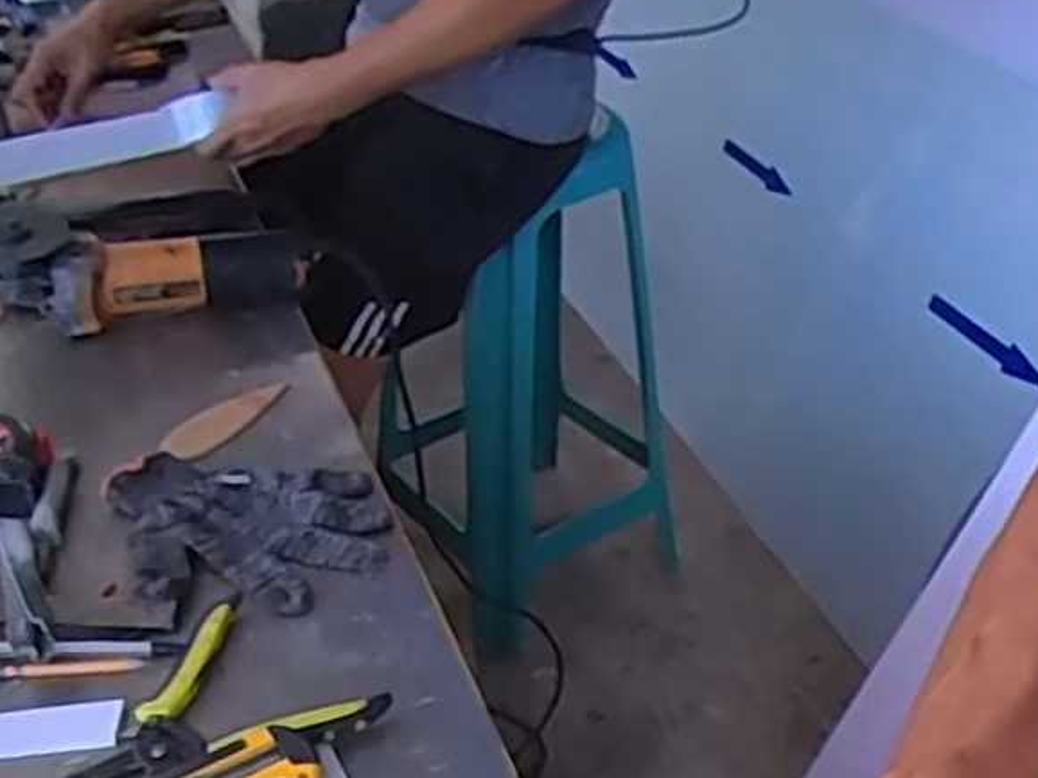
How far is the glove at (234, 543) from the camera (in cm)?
78.4
